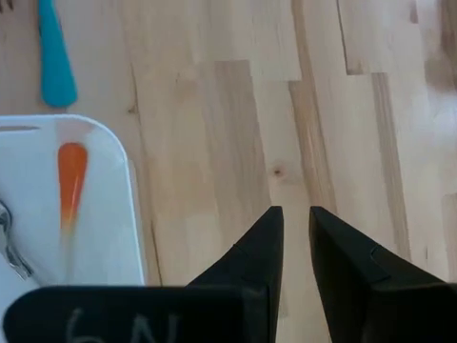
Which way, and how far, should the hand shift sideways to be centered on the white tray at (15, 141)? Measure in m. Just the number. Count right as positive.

-0.178

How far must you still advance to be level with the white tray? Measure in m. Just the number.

0.097

